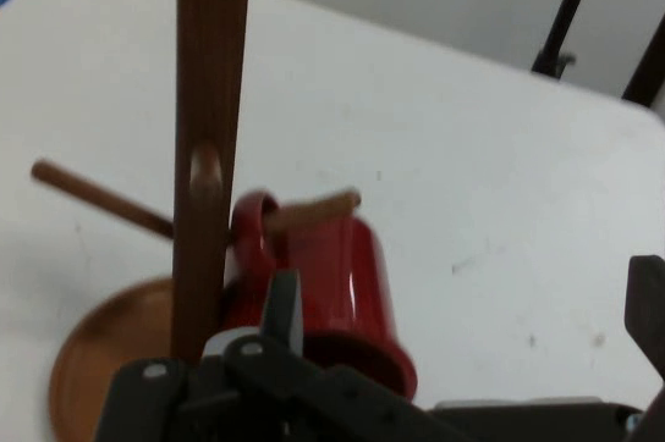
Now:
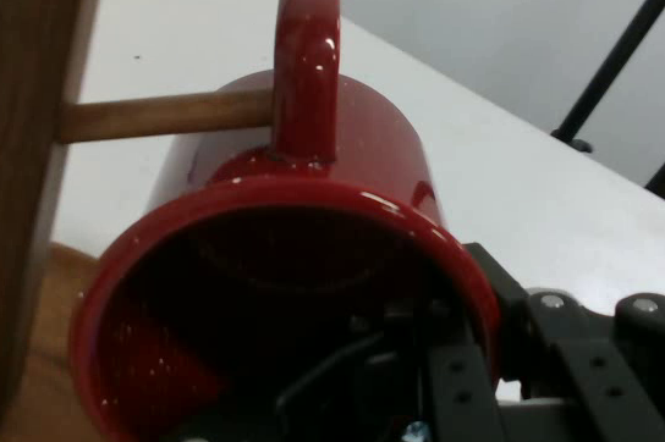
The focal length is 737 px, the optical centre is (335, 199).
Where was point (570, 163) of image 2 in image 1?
[548, 96]
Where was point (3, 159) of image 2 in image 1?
[203, 266]
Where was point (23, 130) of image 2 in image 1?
[212, 251]
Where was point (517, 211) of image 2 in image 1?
[511, 153]
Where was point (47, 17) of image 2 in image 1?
[218, 204]
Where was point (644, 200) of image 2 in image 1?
[615, 112]
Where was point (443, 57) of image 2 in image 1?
out of view
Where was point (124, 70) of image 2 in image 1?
hidden
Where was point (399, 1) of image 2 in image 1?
out of view
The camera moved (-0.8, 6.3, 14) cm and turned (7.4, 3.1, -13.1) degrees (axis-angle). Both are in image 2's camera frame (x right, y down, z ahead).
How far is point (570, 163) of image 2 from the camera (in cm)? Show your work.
Match in image 1: (548, 96)
Lens distortion: small
Corrected for the turn = (548, 96) rotated by (-7.4, -3.1, 13.1) degrees = (511, 237)
Shift in y = 237 - 163 = 74 px
Pixels from centre = 237 - 199 = 38 px
Depth = (focal length * move down - pixels from centre * move ahead) / shift = (737 * 6.3 - 38 * 14) / 74 = (4643.1 - 532) / 74 = 4111.1 / 74 = 55.6 cm
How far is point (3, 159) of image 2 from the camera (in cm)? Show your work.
Match in image 1: (203, 266)
Lens distortion: small
Corrected for the turn = (203, 266) rotated by (-7.4, -3.1, 13.1) degrees = (136, 327)
Shift in y = 327 - 159 = 168 px
Pixels from centre = 327 - 199 = 128 px
Depth = (focal length * move down - pixels from centre * move ahead) / shift = (737 * 6.3 - 128 * 14) / 168 = (4643.1 - 1792) / 168 = 2851.1 / 168 = 17.0 cm
